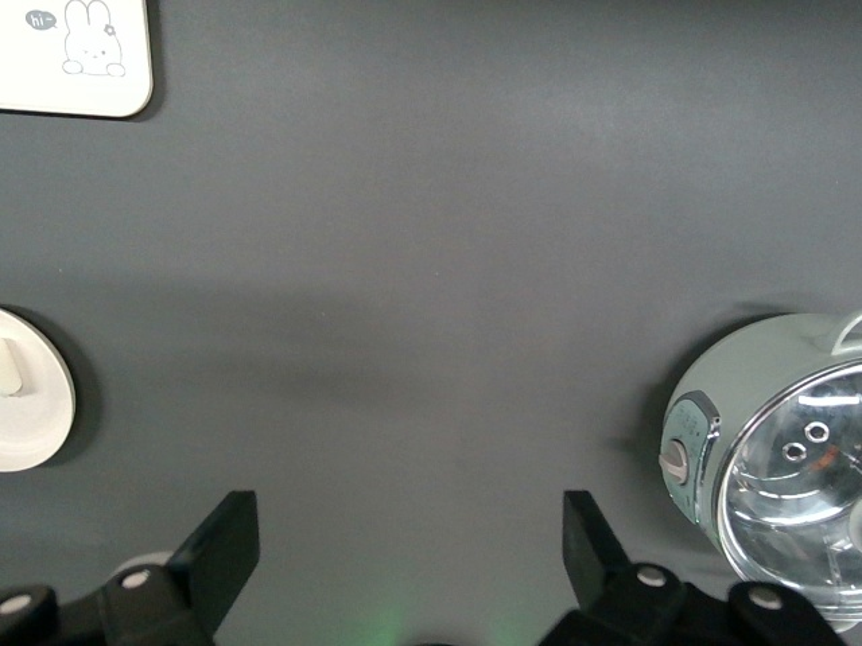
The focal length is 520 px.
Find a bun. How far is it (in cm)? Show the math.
Pixel: (12, 365)
Opposite edges: (11, 350), (11, 395)
Size in pixels = 395 - 350 = 45 px
Actual size ≈ 5.1 cm
Distance = focal length · actual size / size in pixels = 520 · 5.1 / 45 = 58.9 cm
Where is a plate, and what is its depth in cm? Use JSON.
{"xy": [35, 425], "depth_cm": 58.7}
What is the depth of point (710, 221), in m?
0.494
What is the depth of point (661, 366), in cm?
53.7
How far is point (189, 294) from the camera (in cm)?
54.4
